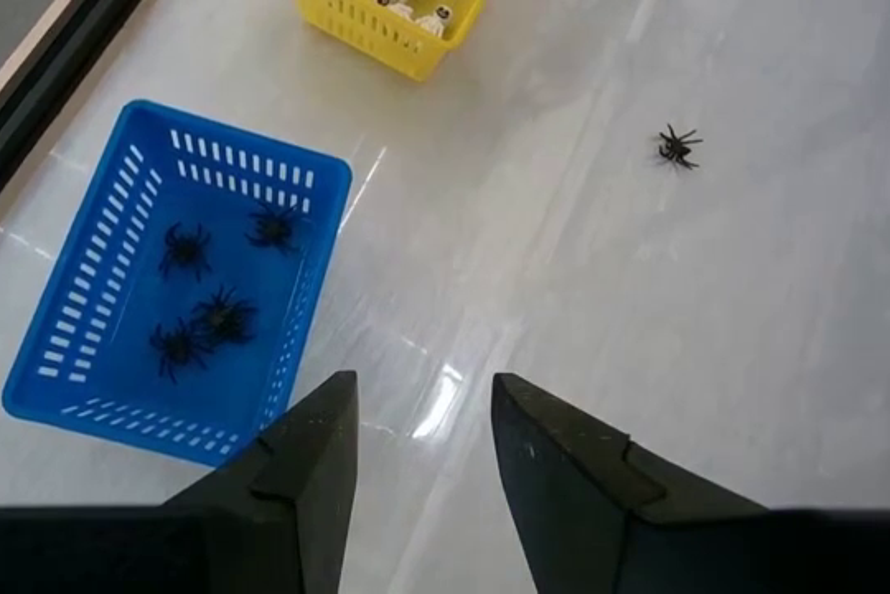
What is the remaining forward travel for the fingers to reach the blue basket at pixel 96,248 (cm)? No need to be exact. ~15 centimeters
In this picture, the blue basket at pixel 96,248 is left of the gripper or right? left
